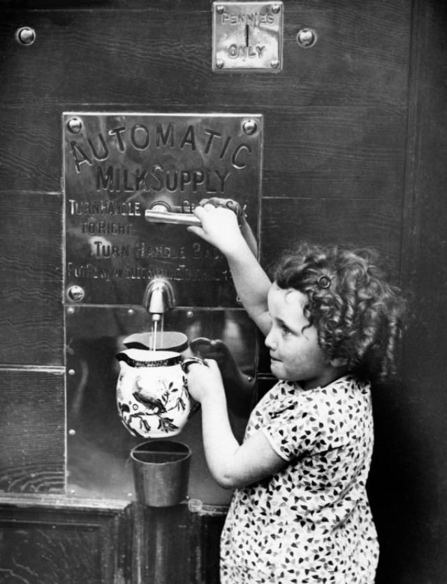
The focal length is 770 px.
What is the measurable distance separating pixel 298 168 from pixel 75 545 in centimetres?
85

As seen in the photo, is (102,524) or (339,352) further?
(102,524)

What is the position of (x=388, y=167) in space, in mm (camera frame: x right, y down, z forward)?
(296, -223, 1381)

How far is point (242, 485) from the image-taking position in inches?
47.5

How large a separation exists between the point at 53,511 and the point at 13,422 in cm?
19

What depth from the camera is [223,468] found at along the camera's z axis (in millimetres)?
1201

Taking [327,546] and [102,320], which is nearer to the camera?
[327,546]

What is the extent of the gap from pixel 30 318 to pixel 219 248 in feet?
1.37

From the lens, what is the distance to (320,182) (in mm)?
1396

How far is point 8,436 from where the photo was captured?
1.52 meters

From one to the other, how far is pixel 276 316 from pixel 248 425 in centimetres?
21

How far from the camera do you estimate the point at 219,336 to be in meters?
1.45

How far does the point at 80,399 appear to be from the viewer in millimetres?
1483

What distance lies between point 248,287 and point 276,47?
430 millimetres

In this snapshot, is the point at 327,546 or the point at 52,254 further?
the point at 52,254

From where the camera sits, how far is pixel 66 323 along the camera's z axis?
4.81ft

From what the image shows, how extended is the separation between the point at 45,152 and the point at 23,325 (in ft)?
1.09

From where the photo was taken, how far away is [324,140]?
4.54 feet

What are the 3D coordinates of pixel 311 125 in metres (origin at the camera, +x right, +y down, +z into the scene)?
(0.16, -0.30, 1.38)

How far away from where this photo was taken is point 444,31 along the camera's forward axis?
1.34m

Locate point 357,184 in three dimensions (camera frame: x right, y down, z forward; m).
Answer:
(0.24, -0.19, 1.39)
